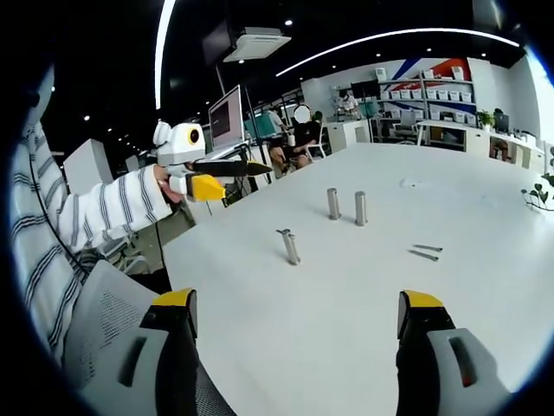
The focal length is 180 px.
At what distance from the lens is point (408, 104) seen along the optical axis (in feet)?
11.205

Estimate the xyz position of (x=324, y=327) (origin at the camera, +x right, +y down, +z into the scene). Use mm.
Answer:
(41, 133, 183)

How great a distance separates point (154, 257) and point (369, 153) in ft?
8.313

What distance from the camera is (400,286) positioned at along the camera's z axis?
197 mm

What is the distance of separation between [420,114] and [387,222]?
16.276ft

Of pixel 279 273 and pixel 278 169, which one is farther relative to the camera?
pixel 278 169

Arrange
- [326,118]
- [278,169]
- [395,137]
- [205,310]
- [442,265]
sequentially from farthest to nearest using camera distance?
[326,118], [395,137], [278,169], [205,310], [442,265]

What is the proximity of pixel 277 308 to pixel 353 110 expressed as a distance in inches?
175.28

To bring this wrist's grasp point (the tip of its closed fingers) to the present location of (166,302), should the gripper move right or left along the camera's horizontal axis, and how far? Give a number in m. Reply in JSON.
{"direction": "left", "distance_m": 0.072}

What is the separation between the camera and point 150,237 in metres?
2.491

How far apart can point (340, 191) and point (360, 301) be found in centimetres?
33.8

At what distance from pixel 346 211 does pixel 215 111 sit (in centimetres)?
80.1

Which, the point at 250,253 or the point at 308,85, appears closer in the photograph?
the point at 250,253

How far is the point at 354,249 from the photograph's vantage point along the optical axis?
0.287 m

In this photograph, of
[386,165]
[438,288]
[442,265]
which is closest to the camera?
[438,288]

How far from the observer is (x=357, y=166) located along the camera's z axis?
2.106ft

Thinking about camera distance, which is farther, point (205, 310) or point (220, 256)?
point (220, 256)

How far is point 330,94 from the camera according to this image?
15.650ft

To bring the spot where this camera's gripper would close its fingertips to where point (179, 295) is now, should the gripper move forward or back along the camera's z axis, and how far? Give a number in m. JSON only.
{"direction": "back", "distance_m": 0.039}

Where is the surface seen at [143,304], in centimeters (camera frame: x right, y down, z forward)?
(-23.0, 14.5, 19.6)

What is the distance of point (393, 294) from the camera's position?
192 millimetres

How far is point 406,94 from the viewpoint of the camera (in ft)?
10.845

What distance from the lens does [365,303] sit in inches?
7.66

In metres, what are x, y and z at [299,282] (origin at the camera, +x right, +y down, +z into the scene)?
(0.015, 0.101, 0.257)

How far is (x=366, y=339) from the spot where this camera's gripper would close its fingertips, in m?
0.114

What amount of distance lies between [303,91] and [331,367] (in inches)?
258.23

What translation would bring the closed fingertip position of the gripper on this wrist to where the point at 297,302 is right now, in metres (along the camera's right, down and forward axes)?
(0.007, 0.057, 0.099)
